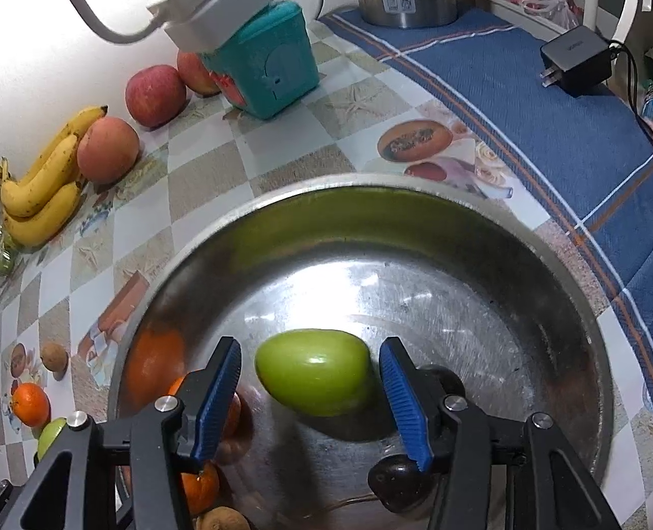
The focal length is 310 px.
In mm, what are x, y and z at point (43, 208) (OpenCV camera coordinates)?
(-327, -67, 247)

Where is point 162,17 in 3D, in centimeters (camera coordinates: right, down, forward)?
(-9.9, -15.6, 12.8)

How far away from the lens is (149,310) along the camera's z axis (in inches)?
5.70

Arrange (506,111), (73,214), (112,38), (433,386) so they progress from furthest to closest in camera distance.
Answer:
1. (73,214)
2. (506,111)
3. (112,38)
4. (433,386)

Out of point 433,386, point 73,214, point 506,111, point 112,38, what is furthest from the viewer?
point 73,214

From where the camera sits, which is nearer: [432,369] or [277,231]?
[432,369]

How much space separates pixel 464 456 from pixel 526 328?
0.09 metres

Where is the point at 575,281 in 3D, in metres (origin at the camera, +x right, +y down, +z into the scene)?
(0.104, 0.007, 0.099)

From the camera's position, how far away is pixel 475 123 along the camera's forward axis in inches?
7.33

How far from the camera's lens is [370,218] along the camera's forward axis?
15.0 cm

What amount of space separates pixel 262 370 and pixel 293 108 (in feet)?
0.69

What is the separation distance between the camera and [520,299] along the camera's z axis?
12.0cm

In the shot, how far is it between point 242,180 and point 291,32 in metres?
0.12

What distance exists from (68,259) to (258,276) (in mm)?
230

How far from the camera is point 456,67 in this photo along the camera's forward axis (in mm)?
220

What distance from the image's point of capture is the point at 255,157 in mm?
218

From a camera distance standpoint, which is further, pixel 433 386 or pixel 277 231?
pixel 277 231

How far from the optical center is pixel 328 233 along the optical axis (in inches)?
6.27

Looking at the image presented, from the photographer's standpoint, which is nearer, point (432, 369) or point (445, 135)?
point (432, 369)

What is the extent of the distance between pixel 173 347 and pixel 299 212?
100mm

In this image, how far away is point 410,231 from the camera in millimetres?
146

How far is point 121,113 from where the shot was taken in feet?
0.98

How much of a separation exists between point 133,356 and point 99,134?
9.00 inches
